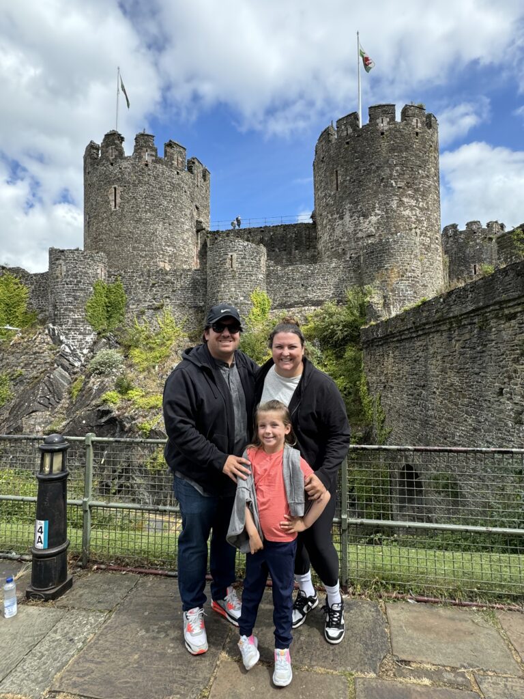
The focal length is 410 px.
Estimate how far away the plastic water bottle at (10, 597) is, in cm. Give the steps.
Endpoints: (9, 576), (10, 618)
True span ≈ 30.0 cm
Span in pixels = √((10 − 9)² + (618 − 576)²) = 42 px
Depth = focal length × true span / span in pixels = 410 × 30.0 / 42 = 292.9 cm
